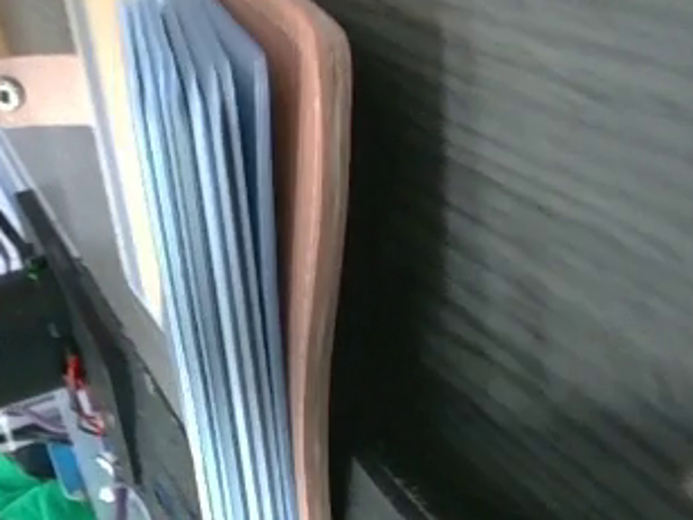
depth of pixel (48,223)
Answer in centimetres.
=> 47.6
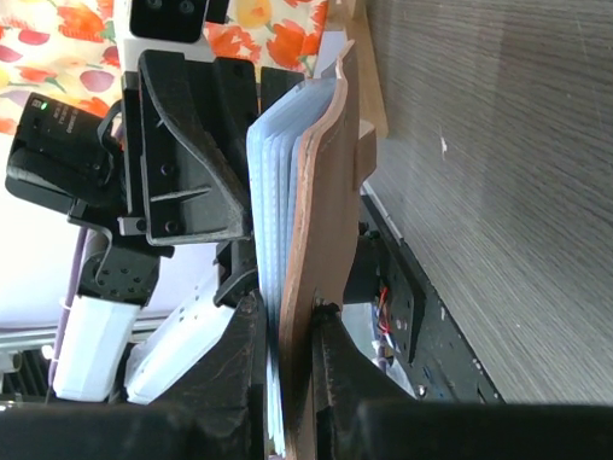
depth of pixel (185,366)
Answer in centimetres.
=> 50.2
